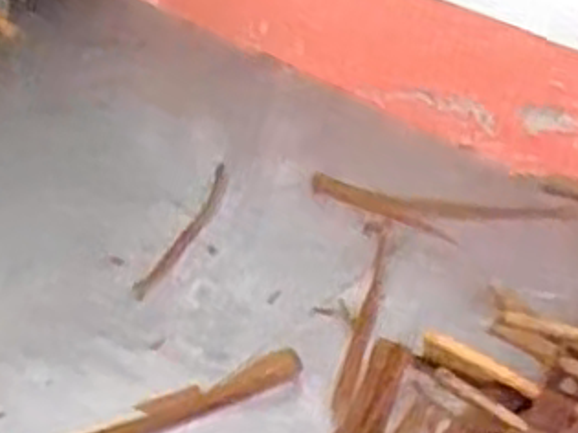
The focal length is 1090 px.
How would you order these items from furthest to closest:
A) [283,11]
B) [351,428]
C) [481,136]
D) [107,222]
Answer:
[283,11] > [481,136] > [107,222] > [351,428]

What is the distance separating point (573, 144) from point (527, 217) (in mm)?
100

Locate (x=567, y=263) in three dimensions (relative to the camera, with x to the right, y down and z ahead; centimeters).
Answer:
(29.8, 5.0, 117.9)

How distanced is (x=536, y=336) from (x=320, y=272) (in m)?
0.266

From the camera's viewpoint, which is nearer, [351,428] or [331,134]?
[351,428]

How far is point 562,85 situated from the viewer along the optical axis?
1238mm

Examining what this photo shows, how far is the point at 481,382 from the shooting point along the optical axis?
3.360ft

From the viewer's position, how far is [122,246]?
46.22 inches

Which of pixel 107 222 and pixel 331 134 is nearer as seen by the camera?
pixel 107 222

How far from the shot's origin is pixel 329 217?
1226 mm

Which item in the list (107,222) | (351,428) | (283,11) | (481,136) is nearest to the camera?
(351,428)

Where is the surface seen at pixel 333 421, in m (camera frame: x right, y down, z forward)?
(0.040, 0.185, 0.984)

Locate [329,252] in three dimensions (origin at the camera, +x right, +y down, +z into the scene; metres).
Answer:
(0.043, 0.039, 1.181)

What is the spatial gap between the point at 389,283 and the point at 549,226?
8.00 inches

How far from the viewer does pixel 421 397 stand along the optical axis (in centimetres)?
100.4

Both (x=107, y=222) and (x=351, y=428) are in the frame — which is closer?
(x=351, y=428)

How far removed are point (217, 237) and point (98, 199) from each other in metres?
0.150

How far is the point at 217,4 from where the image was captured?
1.570 meters

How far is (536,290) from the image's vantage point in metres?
1.135

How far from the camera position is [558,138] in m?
1.251

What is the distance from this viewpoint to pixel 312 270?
3.807ft

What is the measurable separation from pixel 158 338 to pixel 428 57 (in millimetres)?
540

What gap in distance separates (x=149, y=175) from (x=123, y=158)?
4.8 cm
